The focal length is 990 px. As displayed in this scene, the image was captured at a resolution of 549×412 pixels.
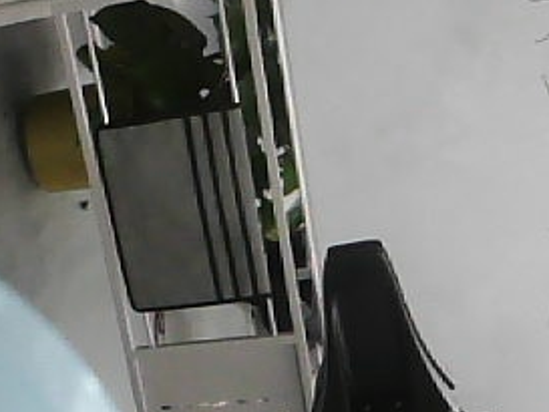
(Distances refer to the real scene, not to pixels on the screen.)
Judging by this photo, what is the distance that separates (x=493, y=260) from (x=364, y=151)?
0.317m

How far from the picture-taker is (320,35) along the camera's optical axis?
6.081 ft

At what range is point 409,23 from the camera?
184.2cm

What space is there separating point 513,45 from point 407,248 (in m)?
0.409

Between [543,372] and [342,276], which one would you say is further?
[543,372]

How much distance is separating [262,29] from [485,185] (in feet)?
1.724

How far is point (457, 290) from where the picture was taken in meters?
1.967

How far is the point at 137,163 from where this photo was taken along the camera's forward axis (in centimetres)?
193.6

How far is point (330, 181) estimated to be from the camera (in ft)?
6.315

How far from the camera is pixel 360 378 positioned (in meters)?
0.398

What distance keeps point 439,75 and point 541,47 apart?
6.83 inches

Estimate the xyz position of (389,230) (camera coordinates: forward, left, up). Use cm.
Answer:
(194.7, -21.5, -4.8)

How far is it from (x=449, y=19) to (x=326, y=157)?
1.055 ft

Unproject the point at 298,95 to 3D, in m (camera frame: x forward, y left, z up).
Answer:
(1.868, -0.042, 0.202)

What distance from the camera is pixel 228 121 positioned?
1897mm

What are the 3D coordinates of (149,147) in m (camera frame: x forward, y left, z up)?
(1.924, 0.241, 0.113)

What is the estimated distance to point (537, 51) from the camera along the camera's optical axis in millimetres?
1847

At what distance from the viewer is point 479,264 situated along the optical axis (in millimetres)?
1950

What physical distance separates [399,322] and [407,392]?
0.029m
